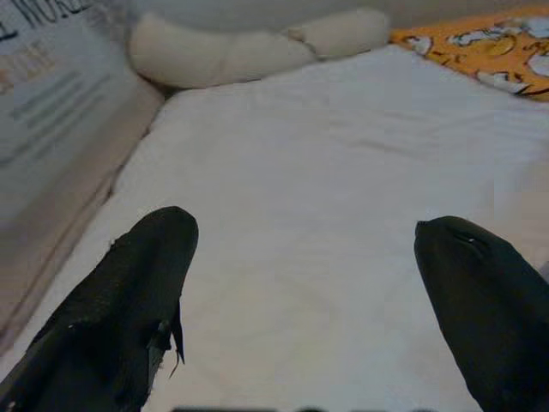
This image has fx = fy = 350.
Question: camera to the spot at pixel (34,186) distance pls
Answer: approximately 466 mm

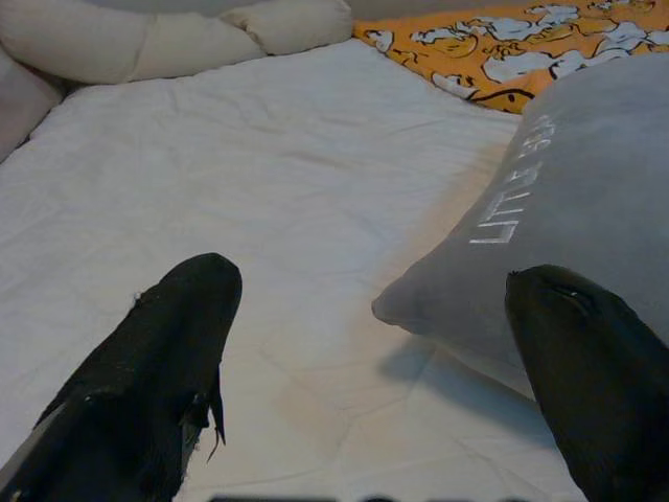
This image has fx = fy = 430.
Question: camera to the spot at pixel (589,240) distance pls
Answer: approximately 207 mm

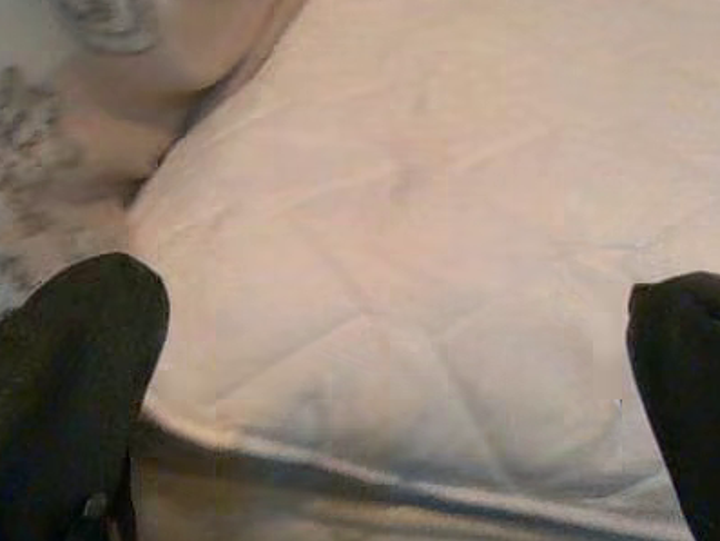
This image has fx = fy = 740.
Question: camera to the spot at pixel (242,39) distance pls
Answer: approximately 610 mm

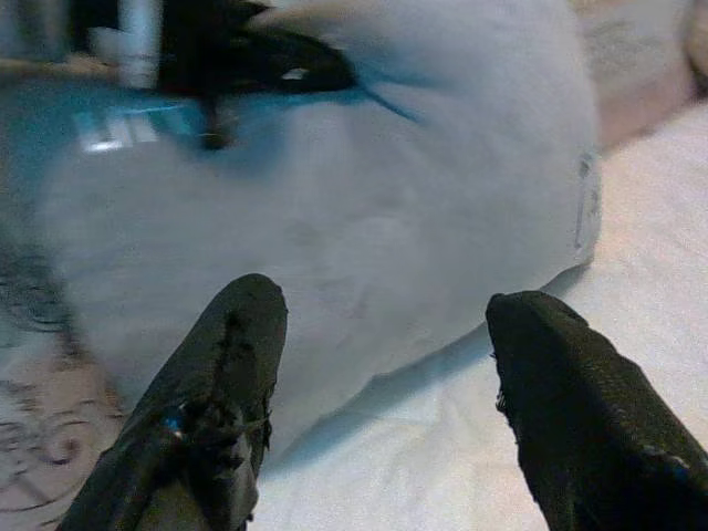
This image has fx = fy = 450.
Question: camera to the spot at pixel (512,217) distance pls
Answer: approximately 292 mm

